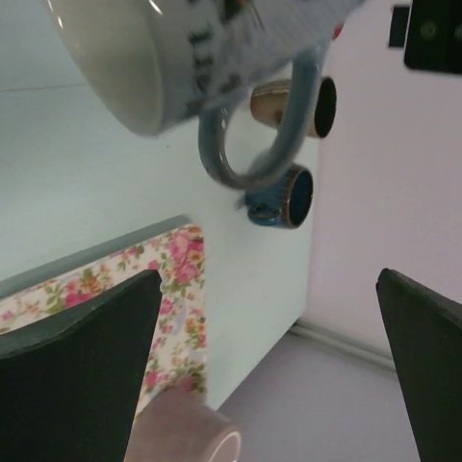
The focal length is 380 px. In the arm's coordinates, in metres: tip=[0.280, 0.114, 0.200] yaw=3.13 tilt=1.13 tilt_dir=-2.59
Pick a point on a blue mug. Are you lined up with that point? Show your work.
Blue mug: pixel (278, 206)
Going straight down, the gripper lands at: (12, 208)
Gap right in the picture ≈ 0.255 m
Gap up in the picture ≈ -0.064 m
Picture right, in the arm's axes = (cos(yaw), sin(yaw)) = (cos(3.13), sin(3.13)) = (-1.000, 0.012)
Picture up, in the arm's axes = (-sin(yaw), cos(yaw)) = (-0.012, -1.000)
Move = gap right × picture right + gap up × picture up = 0.255 × (-1.000, 0.012) + (-0.064) × (-0.012, -1.000) = (-0.254, 0.067) m
Target = tip + move = (0.280, 0.114) + (-0.254, 0.067) = (0.026, 0.181) m
Length of the move = √((-0.254)² + 0.067²) = 0.263 m
Lined up (within 0.02 m)? 0.263 ≥ 0.02, so no
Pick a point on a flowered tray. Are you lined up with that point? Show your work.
Flowered tray: pixel (175, 252)
Going straight down, the gripper lands at: (12, 208)
Gap right in the picture ≈ 0.135 m
Gap up in the picture ≈ -0.085 m
Picture right, in the arm's axes = (cos(yaw), sin(yaw)) = (cos(3.13), sin(3.13)) = (-1.000, 0.012)
Picture up, in the arm's axes = (-sin(yaw), cos(yaw)) = (-0.012, -1.000)
Move = gap right × picture right + gap up × picture up = 0.135 × (-1.000, 0.012) + (-0.085) × (-0.012, -1.000) = (-0.134, 0.087) m
Target = tip + move = (0.280, 0.114) + (-0.134, 0.087) = (0.146, 0.201) m
Length of the move = √((-0.134)² + 0.087²) = 0.160 m
Lined up (within 0.02 m)? 0.160 ≥ 0.02, so no
